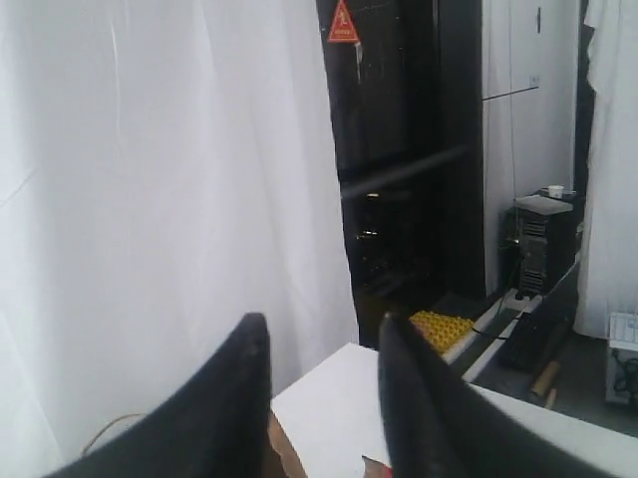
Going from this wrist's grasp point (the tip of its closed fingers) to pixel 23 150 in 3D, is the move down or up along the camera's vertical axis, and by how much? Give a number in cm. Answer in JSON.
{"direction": "up", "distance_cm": 11.5}

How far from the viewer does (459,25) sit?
2.341 meters

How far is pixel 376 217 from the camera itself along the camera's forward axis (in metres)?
2.783

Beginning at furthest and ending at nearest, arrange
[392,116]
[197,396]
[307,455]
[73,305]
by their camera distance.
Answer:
[392,116] → [307,455] → [73,305] → [197,396]

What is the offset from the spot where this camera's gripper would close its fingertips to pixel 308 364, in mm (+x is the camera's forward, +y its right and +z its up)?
(919, -21, -282)

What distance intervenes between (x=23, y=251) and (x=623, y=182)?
2098 millimetres

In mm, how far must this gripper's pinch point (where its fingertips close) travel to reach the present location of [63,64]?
659

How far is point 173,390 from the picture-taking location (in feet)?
2.715

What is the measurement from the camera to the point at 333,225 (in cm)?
101.4

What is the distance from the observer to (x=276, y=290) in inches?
37.56

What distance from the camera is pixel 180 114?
764mm

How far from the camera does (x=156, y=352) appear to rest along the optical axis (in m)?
0.794

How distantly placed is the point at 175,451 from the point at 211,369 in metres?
0.024

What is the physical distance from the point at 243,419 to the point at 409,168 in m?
2.356

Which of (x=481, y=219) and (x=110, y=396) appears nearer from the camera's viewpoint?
(x=110, y=396)

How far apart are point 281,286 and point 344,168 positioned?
4.467 ft

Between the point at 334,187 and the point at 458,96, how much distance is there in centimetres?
166.8

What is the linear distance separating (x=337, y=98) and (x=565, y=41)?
1.475 meters

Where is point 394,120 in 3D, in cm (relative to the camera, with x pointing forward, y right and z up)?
(240.7, 37.5, 46.9)

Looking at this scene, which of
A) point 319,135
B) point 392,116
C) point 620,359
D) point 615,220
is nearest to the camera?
point 319,135

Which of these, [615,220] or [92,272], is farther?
[615,220]

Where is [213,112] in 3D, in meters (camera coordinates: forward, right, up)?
(0.803, -0.170, 0.171)

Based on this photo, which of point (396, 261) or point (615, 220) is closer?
point (615, 220)

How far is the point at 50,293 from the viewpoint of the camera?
67.1 centimetres

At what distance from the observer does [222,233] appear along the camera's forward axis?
2.796ft

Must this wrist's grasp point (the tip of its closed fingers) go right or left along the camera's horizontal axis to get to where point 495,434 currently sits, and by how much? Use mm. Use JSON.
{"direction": "right", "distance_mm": 23}

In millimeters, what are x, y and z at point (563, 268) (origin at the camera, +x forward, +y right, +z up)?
(2736, 1360, -287)
